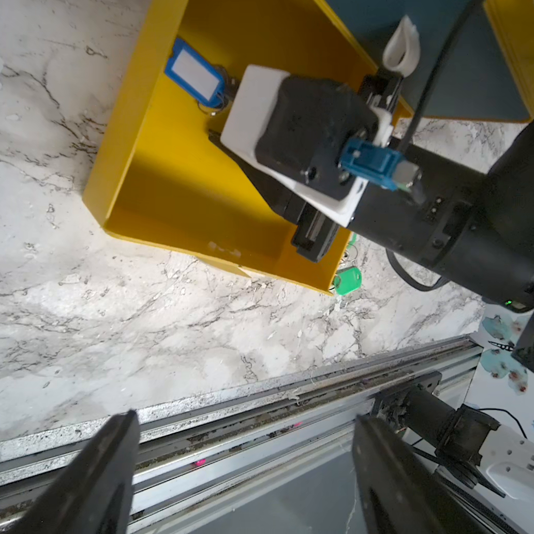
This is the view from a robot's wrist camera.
Sideways, where's the yellow plastic drawer at pixel (168, 195) compared to the fingertips, in cm? Round it. Just the number. Count left as positive.
5
tool tip to the blue tag at pixel (189, 70), distance please
(Unit: cm) Round it. Just the number.
15
Distance from the jaw tips to the yellow plastic drawer at pixel (168, 195) along the approach axis, in cm? Round it. Just the number.
16
